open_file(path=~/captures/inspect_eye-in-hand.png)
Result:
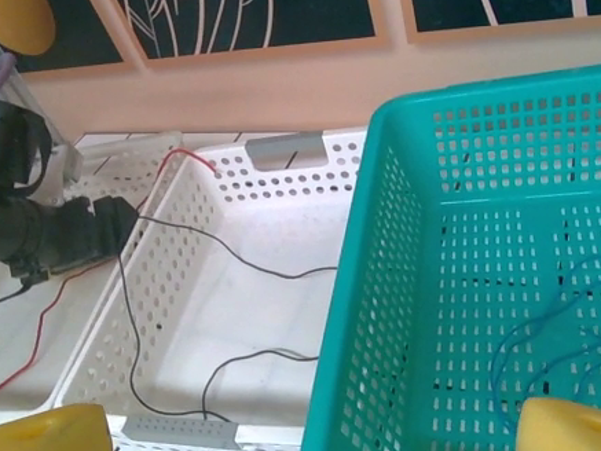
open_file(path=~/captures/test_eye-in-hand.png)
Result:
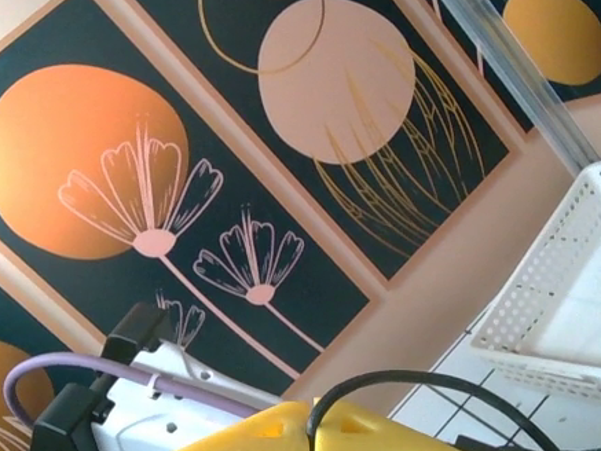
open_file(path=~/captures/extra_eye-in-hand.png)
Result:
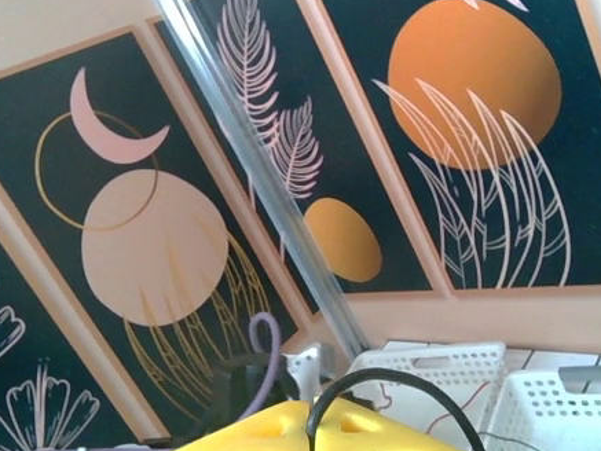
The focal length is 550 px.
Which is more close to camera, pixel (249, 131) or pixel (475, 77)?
pixel (475, 77)
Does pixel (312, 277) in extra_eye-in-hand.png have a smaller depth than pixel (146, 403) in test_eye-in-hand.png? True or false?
false
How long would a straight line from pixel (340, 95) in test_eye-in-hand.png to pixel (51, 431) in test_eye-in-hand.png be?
approximately 664 mm
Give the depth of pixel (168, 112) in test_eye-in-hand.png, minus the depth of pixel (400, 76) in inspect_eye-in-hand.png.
183 mm
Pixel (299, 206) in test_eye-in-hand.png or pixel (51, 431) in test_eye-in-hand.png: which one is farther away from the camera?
pixel (299, 206) in test_eye-in-hand.png
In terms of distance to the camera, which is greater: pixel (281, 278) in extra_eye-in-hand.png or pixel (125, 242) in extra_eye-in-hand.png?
pixel (281, 278) in extra_eye-in-hand.png
